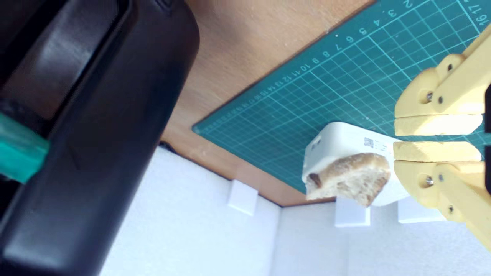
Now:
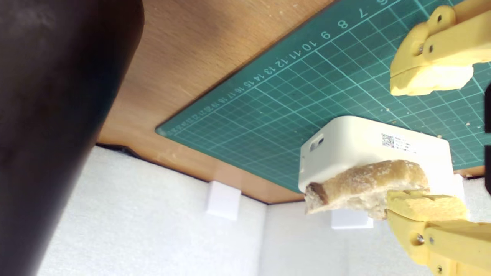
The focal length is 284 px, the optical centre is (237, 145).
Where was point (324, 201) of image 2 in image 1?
[318, 185]
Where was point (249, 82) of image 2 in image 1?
[264, 92]
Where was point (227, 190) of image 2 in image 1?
[246, 189]
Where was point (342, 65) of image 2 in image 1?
[329, 82]
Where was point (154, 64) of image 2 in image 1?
[198, 76]
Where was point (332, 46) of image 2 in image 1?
[320, 68]
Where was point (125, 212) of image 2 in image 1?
[162, 195]
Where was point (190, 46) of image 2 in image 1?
[224, 64]
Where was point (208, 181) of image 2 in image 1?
[230, 180]
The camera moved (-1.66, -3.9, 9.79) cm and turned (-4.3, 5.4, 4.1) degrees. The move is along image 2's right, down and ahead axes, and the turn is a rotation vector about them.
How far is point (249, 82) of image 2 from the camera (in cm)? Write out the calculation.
Match in image 1: (264, 92)
Lens distortion: small
Without the rotation = (264, 92) rotated by (4.3, -5.4, -4.1) degrees = (233, 69)
Parallax in x = 233 - 249 = -16 px
Pixels from centre = 233 - 237 = -4 px
Depth = (focal length · move right - pixels from centre · move ahead) / parallax = (284 · (-1.66) - (-4) · 9.79) / (-16) = (-471.44 - (-39.16)) / (-16) = -432.28 / (-16) = 27.0 cm
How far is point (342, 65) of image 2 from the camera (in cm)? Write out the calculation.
Match in image 1: (329, 82)
Lens distortion: small
Without the rotation = (329, 82) rotated by (4.3, -5.4, -4.1) degrees = (296, 56)
Parallax in x = 296 - 342 = -46 px
Pixels from centre = 296 - 237 = 59 px
Depth = (focal length · move right - pixels from centre · move ahead) / parallax = (284 · (-1.66) - 59 · 9.79) / (-46) = (-471.44 - 577.61) / (-46) = -1049.05 / (-46) = 22.8 cm
